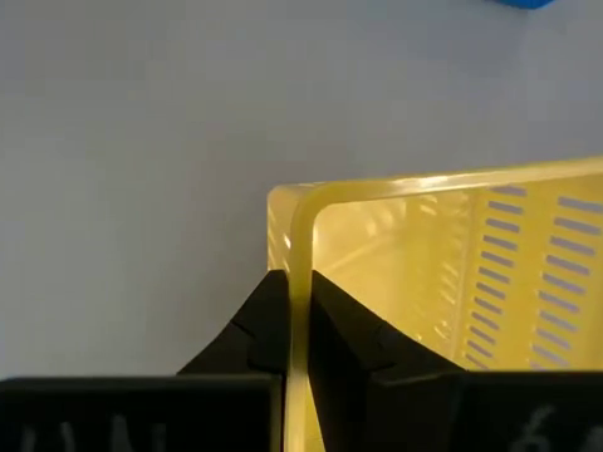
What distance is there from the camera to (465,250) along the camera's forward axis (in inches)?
7.20

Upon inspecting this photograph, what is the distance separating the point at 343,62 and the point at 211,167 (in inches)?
3.74

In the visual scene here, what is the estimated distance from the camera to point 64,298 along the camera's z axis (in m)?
0.181

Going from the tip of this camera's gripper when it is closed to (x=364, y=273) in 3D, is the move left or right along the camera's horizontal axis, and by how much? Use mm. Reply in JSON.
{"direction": "right", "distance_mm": 27}

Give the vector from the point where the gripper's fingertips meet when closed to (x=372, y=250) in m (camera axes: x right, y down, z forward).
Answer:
(0.029, -0.008, 0.068)

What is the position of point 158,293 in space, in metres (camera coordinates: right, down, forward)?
(-0.069, 0.032, 0.191)

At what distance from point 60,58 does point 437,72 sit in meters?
0.204

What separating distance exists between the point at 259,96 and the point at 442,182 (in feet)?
0.462

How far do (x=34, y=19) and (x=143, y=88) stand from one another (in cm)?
6.5

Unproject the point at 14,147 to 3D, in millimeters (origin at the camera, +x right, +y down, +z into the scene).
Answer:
(-138, -38, 183)

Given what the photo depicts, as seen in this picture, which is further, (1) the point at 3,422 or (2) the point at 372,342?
(2) the point at 372,342

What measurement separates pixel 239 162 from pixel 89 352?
0.378 ft

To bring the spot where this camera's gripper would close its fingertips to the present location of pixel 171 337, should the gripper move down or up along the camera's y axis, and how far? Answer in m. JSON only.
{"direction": "down", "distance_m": 0.035}

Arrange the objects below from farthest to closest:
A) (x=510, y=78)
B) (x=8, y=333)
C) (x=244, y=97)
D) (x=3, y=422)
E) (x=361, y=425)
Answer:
(x=510, y=78) > (x=244, y=97) > (x=8, y=333) > (x=361, y=425) > (x=3, y=422)

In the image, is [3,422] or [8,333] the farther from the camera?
[8,333]

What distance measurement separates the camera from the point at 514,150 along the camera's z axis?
0.809 feet

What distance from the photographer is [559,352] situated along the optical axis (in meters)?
0.166

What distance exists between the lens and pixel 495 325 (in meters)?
0.181

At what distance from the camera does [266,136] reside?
212 mm

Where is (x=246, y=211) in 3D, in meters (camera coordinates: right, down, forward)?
(-0.028, -0.007, 0.205)

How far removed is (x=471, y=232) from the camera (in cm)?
18.0

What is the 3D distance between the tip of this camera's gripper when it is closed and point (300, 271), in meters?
0.020

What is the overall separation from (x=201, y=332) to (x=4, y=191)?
0.115 meters

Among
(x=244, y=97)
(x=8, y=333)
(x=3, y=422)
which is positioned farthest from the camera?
(x=244, y=97)

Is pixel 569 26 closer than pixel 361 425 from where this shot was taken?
No

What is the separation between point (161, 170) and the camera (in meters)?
0.197

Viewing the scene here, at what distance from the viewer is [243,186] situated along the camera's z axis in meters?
0.206
